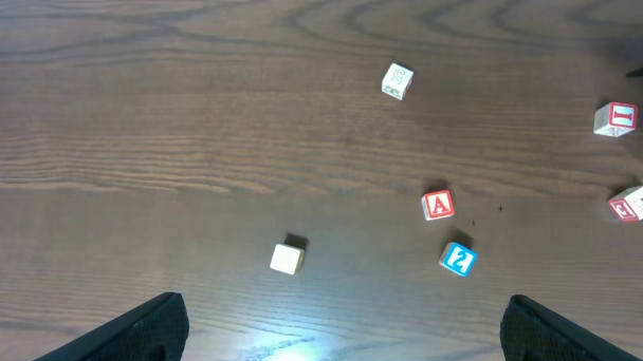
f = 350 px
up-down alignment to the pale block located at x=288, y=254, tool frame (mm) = down by 180
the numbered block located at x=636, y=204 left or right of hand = right
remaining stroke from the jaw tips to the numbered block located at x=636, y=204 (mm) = 270
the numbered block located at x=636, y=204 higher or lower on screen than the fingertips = higher
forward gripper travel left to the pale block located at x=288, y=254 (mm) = 267
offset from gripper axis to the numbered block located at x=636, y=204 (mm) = right by 335, down by 112
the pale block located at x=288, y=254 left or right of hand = left
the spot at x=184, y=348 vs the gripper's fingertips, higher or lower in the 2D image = lower
